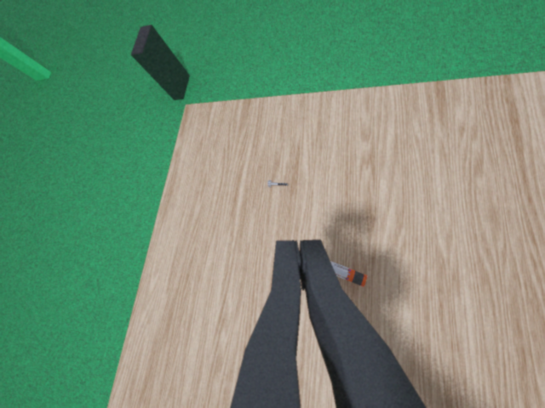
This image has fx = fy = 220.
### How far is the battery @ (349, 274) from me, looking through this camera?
32.6 cm

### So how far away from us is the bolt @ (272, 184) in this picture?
41.0 cm

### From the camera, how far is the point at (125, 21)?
201.1 cm

